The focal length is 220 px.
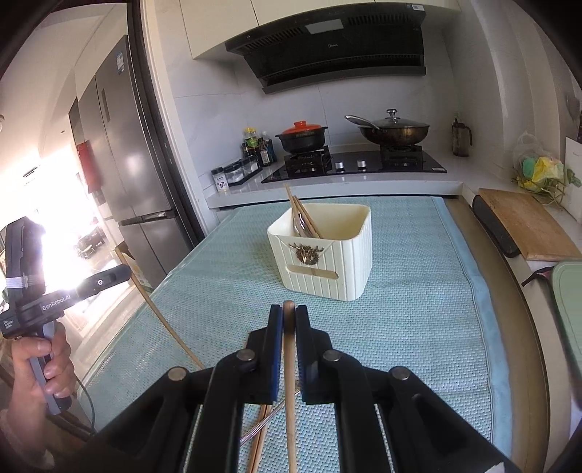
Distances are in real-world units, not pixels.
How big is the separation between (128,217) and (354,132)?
147.2 cm

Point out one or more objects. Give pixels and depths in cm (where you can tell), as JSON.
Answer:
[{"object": "cream ribbed utensil holder", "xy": [349, 265], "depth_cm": 32.0}, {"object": "fridge", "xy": [120, 156], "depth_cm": 90.0}, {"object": "metal fork", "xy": [267, 420], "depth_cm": 22.1}, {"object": "cutting board", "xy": [524, 226]}]

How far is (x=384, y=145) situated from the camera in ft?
2.51

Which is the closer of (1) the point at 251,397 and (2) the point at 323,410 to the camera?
(1) the point at 251,397

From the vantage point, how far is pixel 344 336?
0.31 meters

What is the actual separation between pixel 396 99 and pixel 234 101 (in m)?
0.90

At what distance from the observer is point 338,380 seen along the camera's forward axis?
66 mm

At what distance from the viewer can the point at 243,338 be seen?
351 millimetres

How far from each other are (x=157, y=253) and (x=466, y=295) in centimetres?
151.1

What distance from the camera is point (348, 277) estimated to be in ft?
1.09

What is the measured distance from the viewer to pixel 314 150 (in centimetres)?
93.9

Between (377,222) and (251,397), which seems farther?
(377,222)

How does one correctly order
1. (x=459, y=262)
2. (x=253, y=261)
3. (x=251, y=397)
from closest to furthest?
(x=251, y=397), (x=459, y=262), (x=253, y=261)

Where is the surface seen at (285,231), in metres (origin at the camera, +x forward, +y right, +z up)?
(0.415, -0.004, 0.038)

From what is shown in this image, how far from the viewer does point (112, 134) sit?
82.6 centimetres

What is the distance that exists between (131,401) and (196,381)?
14.81 inches

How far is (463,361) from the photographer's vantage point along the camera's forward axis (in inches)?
8.16

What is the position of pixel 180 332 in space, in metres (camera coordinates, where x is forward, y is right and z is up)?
(0.389, -0.212, -0.160)
